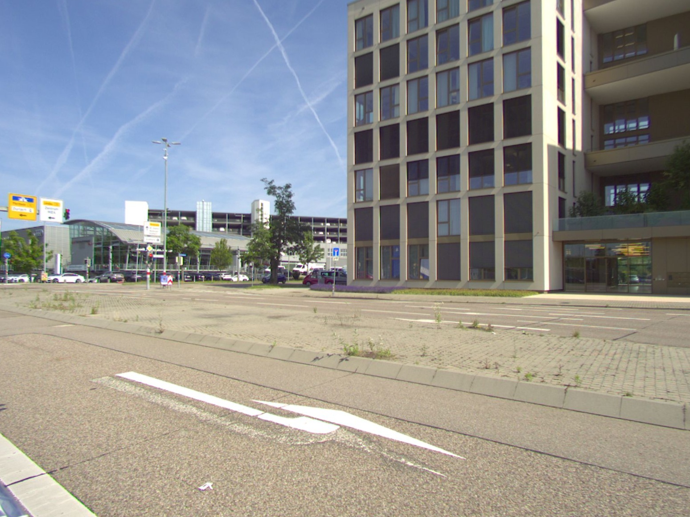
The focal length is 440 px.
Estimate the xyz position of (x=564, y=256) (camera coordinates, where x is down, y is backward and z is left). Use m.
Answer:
(-0.16, -35.36, -17.26)

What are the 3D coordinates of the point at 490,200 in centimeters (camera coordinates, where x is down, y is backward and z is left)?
(-440, -3463, -1127)

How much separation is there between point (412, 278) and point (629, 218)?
16345 millimetres

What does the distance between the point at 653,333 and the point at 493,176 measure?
25819mm

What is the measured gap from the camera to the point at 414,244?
125 feet

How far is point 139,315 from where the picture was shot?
12655mm

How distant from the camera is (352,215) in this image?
136 ft

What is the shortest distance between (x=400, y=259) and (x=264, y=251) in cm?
1600

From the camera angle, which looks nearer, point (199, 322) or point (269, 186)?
point (199, 322)

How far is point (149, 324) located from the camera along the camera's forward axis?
10325mm

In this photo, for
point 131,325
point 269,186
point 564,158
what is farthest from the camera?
point 269,186

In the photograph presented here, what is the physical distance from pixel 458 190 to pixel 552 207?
7002mm

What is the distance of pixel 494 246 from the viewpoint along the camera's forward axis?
34.3 m

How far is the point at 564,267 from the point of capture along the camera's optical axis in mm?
35337

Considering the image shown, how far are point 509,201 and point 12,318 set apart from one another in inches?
1220

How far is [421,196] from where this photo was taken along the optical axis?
37950mm

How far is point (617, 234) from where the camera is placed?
103 ft

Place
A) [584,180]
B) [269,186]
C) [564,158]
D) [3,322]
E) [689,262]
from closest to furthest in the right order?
[3,322] → [689,262] → [564,158] → [584,180] → [269,186]

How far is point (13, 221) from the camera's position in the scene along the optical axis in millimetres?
31798

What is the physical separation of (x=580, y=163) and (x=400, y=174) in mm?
16287

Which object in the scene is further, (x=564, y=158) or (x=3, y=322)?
(x=564, y=158)

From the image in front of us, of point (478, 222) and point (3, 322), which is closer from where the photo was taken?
point (3, 322)

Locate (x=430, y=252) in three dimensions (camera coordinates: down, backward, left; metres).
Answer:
(-0.52, -37.03, -7.10)
